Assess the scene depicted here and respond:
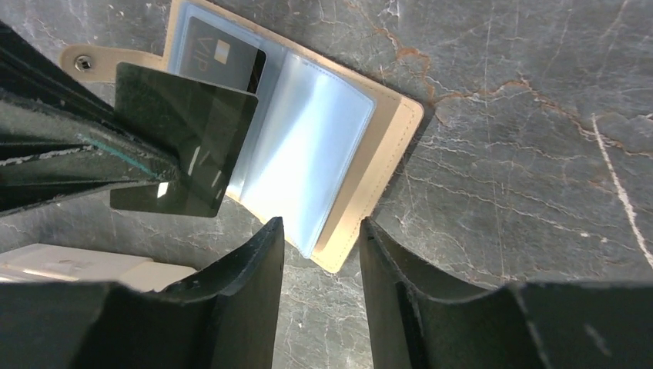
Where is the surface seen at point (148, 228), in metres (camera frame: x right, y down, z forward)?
(-0.143, 0.035, 0.269)

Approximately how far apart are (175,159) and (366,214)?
3.77 inches

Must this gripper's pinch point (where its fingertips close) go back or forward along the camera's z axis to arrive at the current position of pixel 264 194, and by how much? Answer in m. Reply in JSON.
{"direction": "forward", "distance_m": 0.048}

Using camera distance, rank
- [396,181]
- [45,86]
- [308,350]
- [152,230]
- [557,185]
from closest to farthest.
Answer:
[45,86]
[557,185]
[396,181]
[308,350]
[152,230]

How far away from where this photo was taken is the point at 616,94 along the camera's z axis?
0.12 meters

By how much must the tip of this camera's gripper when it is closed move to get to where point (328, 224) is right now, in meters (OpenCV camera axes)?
(0.003, 0.004, 0.026)

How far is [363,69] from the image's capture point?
16.3cm

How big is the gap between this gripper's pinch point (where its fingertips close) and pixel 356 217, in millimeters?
28

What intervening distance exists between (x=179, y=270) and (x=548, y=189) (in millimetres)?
244

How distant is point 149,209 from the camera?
17.0 cm

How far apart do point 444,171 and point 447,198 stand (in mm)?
14

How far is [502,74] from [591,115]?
3.7cm

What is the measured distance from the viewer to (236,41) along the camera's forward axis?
0.584 ft

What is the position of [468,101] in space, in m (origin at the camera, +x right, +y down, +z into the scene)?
(0.064, -0.037, 0.147)

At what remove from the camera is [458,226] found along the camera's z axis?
16.4 centimetres

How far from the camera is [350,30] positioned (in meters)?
0.16

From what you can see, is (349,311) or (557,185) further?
(349,311)

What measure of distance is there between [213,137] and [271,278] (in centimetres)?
7.8

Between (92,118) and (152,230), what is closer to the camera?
(92,118)

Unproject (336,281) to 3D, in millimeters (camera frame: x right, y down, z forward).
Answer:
(7, 59, 204)

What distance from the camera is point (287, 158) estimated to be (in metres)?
0.18

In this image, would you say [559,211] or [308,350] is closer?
[559,211]

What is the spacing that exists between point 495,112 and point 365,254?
0.09 metres

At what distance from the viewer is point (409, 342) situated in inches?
2.40

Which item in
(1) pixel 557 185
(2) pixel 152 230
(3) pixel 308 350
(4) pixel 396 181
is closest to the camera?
(1) pixel 557 185

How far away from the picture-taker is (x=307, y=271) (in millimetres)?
211

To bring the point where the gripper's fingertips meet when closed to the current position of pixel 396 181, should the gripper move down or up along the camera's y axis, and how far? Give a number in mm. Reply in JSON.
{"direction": "up", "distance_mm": 19}
